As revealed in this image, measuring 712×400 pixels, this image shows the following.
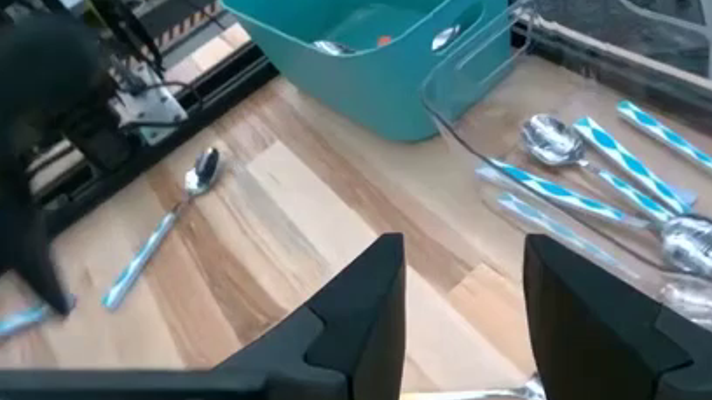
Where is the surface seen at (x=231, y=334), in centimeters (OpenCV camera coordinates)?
(-9.3, 10.2, 45.1)

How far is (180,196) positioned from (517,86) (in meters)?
0.347

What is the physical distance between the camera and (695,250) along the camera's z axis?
32.3 cm

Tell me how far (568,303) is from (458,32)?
1.286ft

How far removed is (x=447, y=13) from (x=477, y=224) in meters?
0.162

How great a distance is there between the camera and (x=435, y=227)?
0.436 m

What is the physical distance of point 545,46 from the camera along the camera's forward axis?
49.8 centimetres

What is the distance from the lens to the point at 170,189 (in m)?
0.604

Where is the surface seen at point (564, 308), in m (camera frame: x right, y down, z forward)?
(0.031, 0.016, 0.082)

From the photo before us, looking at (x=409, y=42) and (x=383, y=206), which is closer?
(x=409, y=42)

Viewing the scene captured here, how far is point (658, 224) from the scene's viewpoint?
34.6 cm

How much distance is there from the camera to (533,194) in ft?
1.332

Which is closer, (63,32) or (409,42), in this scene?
(63,32)

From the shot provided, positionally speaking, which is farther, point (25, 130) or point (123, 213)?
point (123, 213)

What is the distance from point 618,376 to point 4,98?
8.55 inches

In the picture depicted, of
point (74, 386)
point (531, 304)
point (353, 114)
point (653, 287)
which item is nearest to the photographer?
point (74, 386)

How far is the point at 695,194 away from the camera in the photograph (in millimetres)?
359

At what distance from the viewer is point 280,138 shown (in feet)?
1.922

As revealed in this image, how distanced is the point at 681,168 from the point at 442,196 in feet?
0.581

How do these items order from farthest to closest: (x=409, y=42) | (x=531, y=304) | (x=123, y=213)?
1. (x=123, y=213)
2. (x=409, y=42)
3. (x=531, y=304)

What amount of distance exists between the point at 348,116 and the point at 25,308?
14.01 inches

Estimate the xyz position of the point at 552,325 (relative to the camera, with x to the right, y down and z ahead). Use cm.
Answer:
(3.1, 2.0, 8.8)

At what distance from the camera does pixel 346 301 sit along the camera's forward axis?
0.254 ft
